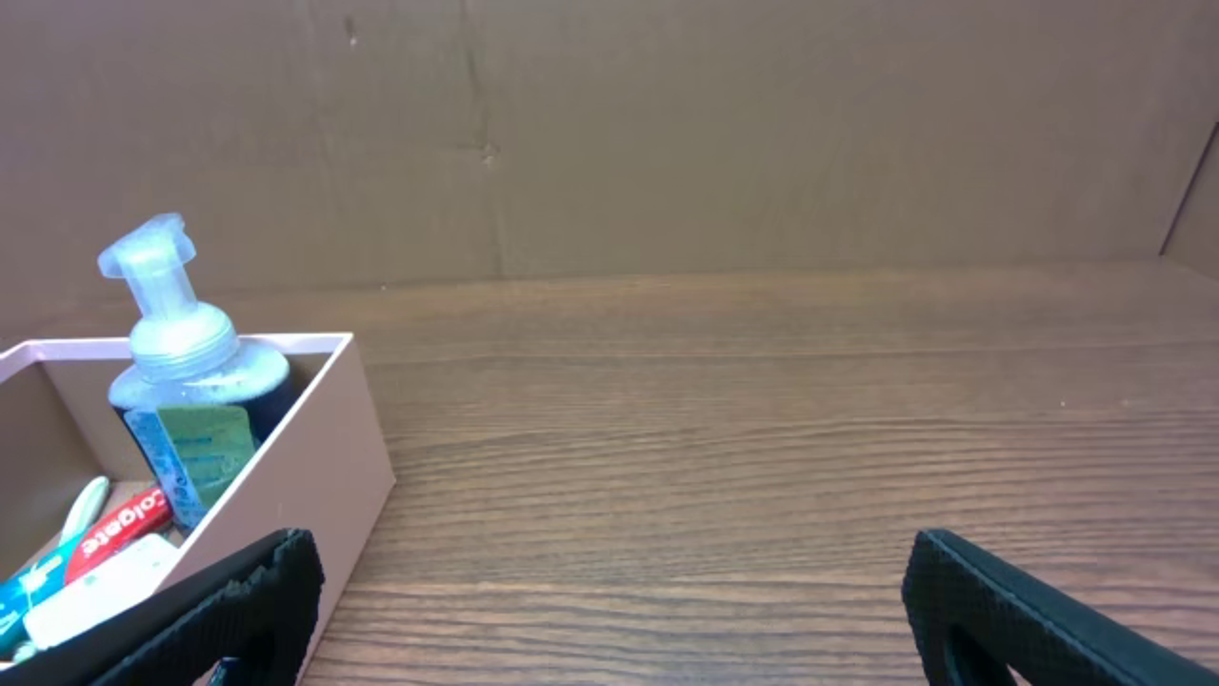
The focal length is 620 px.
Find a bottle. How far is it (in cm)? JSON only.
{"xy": [200, 397], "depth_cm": 28.7}
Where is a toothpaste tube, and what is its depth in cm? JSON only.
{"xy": [141, 517], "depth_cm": 32.7}
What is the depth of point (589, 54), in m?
0.52
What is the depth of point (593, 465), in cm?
38.1
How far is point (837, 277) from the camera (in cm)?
60.1
